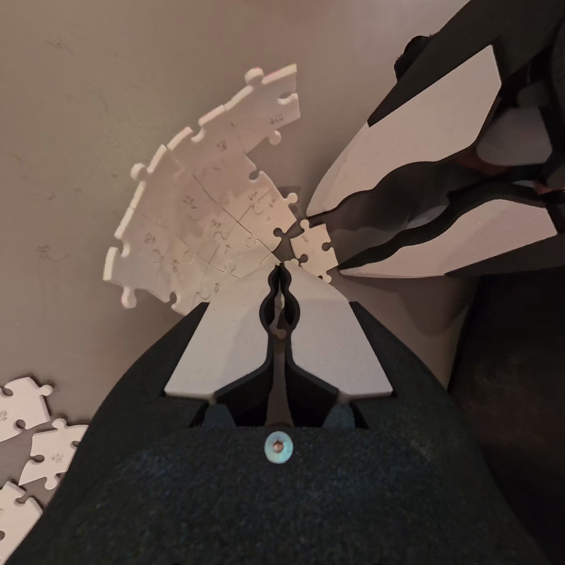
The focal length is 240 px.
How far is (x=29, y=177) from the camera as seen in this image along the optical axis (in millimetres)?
119

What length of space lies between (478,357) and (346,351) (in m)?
0.15

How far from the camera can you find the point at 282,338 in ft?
0.50

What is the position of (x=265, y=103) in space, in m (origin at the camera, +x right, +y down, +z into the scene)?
(-0.006, -0.064, 0.084)

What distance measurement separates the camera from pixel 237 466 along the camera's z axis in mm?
46

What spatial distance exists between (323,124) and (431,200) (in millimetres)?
90

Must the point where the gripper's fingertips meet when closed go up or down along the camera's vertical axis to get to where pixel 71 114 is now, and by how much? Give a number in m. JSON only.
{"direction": "up", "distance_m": 0.075}

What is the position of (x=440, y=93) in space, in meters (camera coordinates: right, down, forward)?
(0.057, -0.067, 0.085)

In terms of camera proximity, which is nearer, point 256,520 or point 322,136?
point 256,520

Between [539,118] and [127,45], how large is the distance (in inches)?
7.34

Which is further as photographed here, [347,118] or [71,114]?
[347,118]

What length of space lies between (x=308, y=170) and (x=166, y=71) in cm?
9.1

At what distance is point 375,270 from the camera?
132 millimetres

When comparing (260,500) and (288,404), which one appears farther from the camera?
(288,404)

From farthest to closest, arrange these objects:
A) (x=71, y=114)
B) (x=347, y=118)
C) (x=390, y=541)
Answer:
(x=347, y=118), (x=71, y=114), (x=390, y=541)

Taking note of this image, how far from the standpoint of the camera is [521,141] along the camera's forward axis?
0.09 meters

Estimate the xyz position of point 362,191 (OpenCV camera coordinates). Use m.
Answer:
(0.039, -0.044, 0.115)

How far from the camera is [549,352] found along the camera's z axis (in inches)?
5.23

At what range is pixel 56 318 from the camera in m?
0.13

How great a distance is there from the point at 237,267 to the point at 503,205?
123mm

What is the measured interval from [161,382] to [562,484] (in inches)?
8.67

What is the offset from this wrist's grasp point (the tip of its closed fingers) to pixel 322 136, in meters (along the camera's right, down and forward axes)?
(0.026, -0.080, 0.003)

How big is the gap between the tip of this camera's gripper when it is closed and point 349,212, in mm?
59

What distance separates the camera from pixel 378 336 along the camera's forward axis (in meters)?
0.08

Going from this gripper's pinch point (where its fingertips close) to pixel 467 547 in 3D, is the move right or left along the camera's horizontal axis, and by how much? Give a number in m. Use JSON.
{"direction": "right", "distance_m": 0.030}

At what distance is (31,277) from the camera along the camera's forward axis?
0.403 ft

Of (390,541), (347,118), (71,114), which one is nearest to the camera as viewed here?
(390,541)
